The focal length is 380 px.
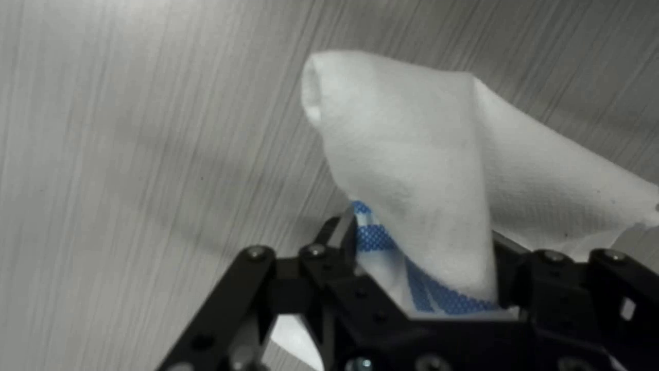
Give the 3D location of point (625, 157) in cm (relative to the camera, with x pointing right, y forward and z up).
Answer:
(11.8, 15.2, 1.2)

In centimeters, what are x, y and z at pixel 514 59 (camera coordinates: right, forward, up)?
(6.9, 14.2, 4.8)

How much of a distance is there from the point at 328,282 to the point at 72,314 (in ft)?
0.513

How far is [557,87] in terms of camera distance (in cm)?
14.4

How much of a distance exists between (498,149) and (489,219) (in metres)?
0.025

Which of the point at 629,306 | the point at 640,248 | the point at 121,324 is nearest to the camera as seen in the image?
the point at 629,306

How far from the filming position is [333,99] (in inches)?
5.20

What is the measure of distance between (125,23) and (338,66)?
0.083m

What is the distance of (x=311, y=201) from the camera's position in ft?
0.537

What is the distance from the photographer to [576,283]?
0.372 ft

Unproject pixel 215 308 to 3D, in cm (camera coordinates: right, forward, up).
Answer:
(-2.9, 9.5, -3.1)

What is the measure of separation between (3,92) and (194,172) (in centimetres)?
8.0

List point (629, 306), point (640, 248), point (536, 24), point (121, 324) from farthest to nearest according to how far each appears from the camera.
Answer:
point (121, 324) → point (640, 248) → point (536, 24) → point (629, 306)

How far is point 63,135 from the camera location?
156mm

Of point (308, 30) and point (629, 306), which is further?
point (308, 30)

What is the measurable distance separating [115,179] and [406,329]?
0.139 metres

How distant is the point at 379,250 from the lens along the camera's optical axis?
14.4 cm

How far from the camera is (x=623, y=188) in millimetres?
136

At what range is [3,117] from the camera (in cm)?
15.4

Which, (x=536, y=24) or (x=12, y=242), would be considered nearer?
(x=536, y=24)

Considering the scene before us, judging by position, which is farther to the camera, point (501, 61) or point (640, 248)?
point (640, 248)

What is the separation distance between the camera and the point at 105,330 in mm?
189

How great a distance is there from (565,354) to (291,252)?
116 mm
